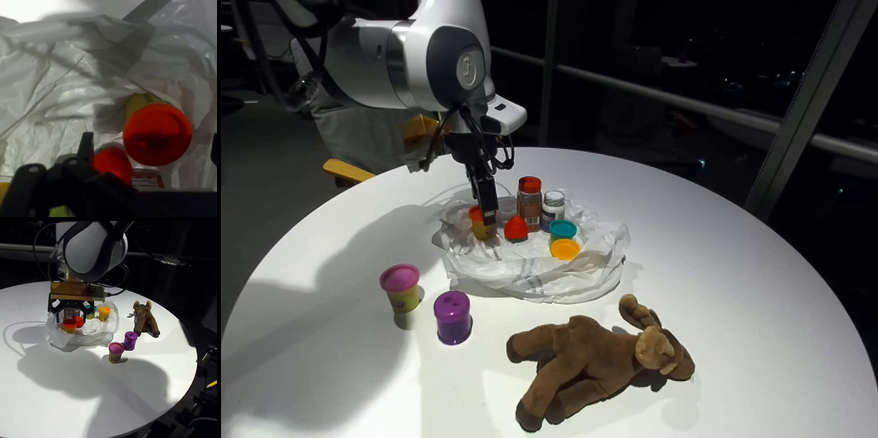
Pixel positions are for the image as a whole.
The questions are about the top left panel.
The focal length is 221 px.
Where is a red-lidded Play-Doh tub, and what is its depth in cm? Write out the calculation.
Position in the image: (158, 132)
Edges: (123, 127), (192, 134)
Apparent size = √((192 − 123)² + (134 − 127)²) = 69 px
True size ≈ 5.1 cm
Depth = focal length × true size ÷ apparent size = 221 × 5.1 ÷ 69 = 16.3 cm
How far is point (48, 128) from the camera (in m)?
0.207
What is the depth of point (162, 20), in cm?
12.4
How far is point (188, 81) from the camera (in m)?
0.162
